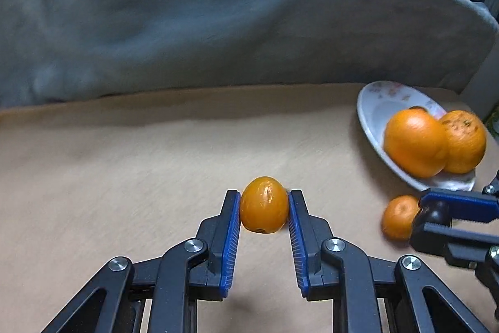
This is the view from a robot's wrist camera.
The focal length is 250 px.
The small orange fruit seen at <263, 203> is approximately 22 mm in width.
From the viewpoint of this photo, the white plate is 293 mm away.
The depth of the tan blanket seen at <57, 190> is 154 mm.
